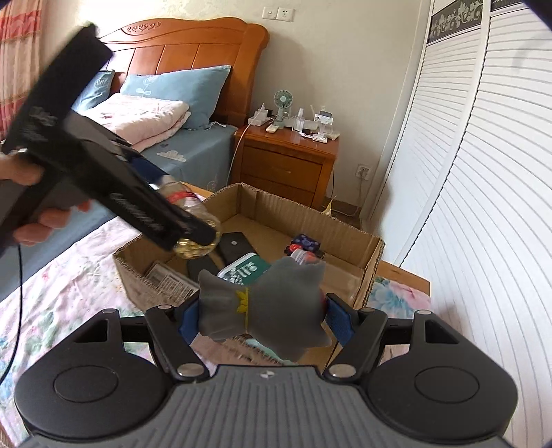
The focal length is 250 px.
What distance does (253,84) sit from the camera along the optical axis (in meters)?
1.185

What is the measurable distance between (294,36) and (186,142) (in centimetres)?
86.3

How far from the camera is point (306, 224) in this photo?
399 millimetres

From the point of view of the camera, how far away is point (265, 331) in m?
0.119

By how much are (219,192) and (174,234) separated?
0.256 metres

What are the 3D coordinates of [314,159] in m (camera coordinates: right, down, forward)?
(0.210, -0.343, 1.097)

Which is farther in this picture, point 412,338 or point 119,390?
point 412,338

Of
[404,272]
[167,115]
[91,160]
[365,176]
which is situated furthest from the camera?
[365,176]

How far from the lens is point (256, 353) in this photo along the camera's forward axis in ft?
0.608

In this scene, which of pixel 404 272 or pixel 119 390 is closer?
pixel 119 390

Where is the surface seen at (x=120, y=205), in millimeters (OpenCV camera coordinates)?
(-78, -16, 121)

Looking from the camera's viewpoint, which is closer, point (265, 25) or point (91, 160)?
point (91, 160)

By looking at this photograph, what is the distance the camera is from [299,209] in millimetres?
392

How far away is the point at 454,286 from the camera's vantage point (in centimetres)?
42.8

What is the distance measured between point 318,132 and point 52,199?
1.319m

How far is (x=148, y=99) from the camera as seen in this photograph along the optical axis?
105.6cm

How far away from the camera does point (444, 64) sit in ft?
2.128

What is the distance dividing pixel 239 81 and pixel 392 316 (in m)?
1.281

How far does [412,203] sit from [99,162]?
3.216 ft

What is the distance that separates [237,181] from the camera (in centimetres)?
127.3

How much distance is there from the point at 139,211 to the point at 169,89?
129.0 cm

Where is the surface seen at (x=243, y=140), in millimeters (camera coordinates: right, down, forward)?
(-110, -446, 1132)

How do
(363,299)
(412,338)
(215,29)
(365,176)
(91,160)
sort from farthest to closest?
(365,176) → (215,29) → (363,299) → (91,160) → (412,338)
